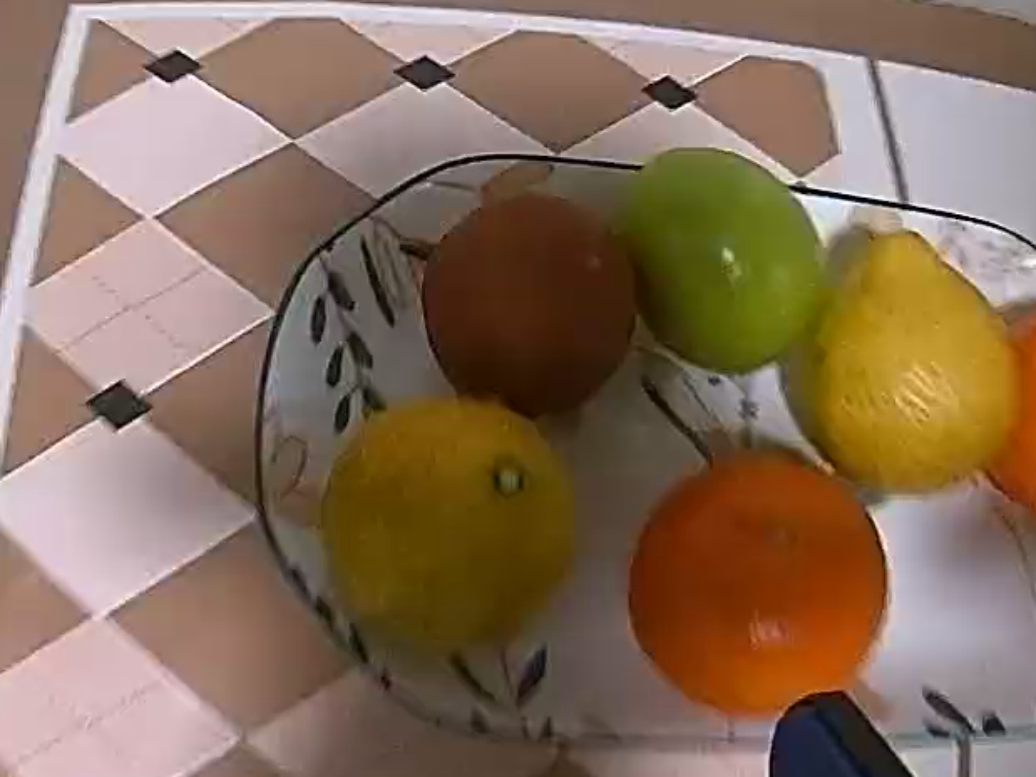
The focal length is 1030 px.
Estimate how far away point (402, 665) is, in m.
0.242
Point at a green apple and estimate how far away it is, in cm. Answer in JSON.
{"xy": [722, 258], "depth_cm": 24.4}
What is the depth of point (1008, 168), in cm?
32.5
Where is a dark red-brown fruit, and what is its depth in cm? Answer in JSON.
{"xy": [529, 300], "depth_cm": 23.9}
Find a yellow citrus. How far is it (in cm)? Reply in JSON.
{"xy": [446, 518], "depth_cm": 21.6}
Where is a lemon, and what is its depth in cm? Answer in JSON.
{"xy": [906, 359], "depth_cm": 22.9}
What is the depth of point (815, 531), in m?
0.220
